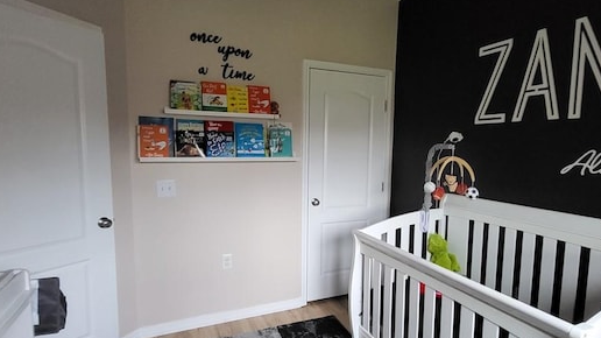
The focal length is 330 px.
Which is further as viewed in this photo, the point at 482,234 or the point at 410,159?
the point at 410,159

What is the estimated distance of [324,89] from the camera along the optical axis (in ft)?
8.75

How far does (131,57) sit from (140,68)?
0.25 feet

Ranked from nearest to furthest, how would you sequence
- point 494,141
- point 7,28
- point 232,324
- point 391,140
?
point 7,28
point 494,141
point 232,324
point 391,140

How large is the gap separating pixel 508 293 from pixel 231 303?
6.23 ft

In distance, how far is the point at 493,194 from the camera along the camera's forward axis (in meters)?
2.03

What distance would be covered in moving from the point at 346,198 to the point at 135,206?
62.6 inches

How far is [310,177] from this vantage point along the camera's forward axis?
2671mm

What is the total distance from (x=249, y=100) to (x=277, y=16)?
2.19 feet

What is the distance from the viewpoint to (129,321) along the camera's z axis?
222 centimetres

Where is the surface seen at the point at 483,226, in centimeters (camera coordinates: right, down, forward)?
(118, 37, 204)

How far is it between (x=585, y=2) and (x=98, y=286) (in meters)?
2.98

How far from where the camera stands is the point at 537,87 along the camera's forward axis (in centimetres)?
175

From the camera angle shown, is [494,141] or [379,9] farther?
[379,9]

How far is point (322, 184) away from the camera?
2.72 m

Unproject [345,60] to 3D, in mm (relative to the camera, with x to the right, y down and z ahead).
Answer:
(374, -887, 2729)

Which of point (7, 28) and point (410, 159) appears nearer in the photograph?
point (7, 28)

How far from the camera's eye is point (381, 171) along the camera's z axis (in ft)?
9.63

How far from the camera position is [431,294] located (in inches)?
56.2

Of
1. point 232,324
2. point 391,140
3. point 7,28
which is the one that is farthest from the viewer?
point 391,140

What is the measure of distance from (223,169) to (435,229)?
1.60 meters

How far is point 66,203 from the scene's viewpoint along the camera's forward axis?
183 cm

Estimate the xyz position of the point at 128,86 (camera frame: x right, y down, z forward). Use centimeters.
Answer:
(-107, -51, 217)
